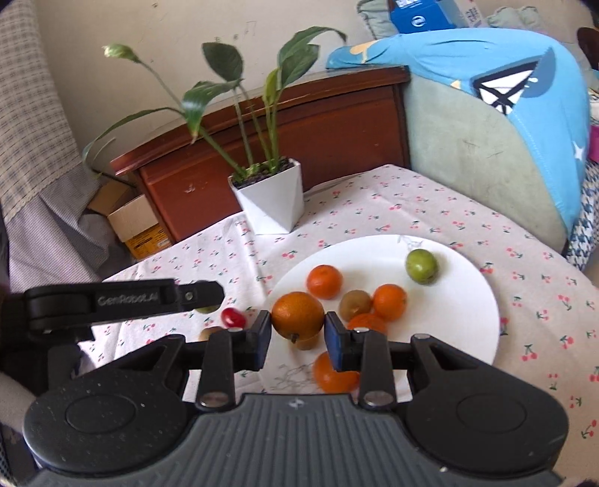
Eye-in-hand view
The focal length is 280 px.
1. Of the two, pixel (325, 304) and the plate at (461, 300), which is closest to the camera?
plate at (461, 300)
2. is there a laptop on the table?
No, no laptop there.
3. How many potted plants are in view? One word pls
One
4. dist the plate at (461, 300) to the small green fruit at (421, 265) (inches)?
1.8
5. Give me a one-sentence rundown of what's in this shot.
A black gripper is in front of an orange fruit, with a white plate of assorted fruit and a potted plant on a cherry-print tablecloth behind it.
